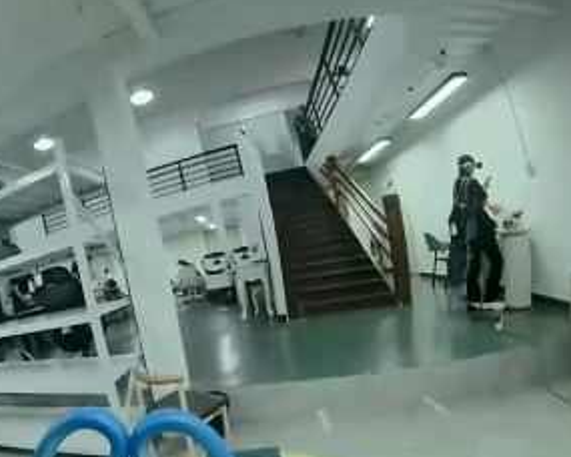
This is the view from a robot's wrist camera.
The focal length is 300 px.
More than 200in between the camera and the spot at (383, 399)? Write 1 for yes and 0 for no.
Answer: 0
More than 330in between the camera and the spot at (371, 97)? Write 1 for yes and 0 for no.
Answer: 0
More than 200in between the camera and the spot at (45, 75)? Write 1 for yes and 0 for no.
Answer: 0
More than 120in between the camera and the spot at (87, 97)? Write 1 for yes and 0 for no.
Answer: 0
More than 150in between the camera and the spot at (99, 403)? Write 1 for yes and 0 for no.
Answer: 0
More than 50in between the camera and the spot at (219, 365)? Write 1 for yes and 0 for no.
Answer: 1
